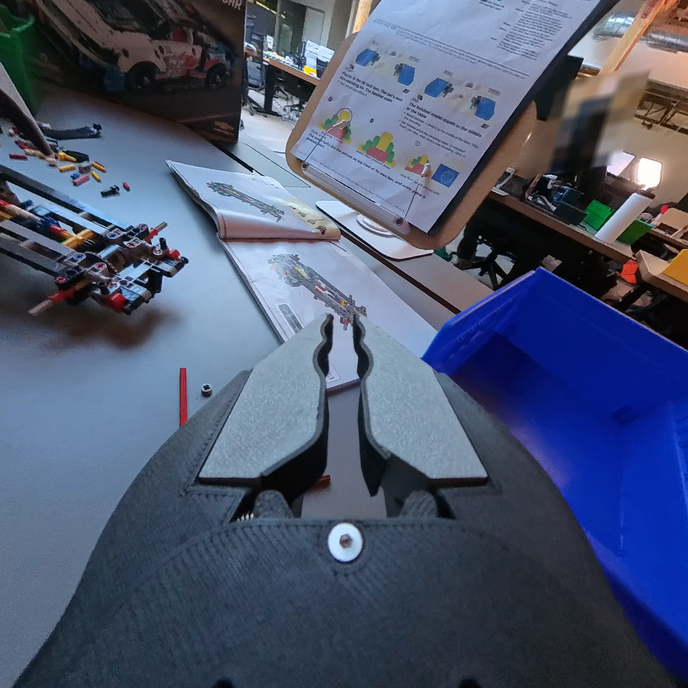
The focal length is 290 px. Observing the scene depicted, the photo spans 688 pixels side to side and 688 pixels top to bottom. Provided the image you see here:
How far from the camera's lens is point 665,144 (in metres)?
4.594

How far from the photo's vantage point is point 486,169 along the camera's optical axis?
15.67 inches

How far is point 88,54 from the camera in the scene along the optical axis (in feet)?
1.907

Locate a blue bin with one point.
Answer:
(558,372)

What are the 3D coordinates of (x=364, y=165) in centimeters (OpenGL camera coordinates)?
(3.3, 28.0, -45.2)

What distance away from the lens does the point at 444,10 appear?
1.399ft

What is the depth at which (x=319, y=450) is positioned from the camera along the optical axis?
0.248ft

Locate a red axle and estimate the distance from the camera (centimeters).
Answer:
[182,394], 20.2 centimeters

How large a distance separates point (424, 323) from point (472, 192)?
0.203 m

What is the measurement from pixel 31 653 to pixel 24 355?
16.6 cm

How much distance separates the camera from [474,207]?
1.328 feet

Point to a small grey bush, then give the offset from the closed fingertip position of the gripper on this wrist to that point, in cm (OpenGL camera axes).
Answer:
(206,390), offset (-10.2, -4.9, -6.3)

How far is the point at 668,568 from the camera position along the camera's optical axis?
0.623ft

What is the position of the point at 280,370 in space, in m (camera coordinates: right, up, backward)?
(-0.021, -0.009, -0.096)

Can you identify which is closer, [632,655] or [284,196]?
[632,655]

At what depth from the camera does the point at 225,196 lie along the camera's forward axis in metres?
0.440

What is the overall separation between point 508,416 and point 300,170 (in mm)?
486

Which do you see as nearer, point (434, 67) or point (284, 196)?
point (434, 67)

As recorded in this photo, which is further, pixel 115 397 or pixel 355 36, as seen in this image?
pixel 355 36

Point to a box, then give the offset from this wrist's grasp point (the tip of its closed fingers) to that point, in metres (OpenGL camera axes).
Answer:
(149, 56), offset (-0.406, 0.587, -0.449)

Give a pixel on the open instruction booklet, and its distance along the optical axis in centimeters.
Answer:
[297,275], 35.7 centimeters

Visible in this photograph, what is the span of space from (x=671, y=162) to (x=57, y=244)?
7.493 m

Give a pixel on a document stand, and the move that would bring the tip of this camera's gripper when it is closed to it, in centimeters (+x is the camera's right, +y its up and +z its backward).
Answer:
[428, 111], offset (12.4, 32.4, -26.8)
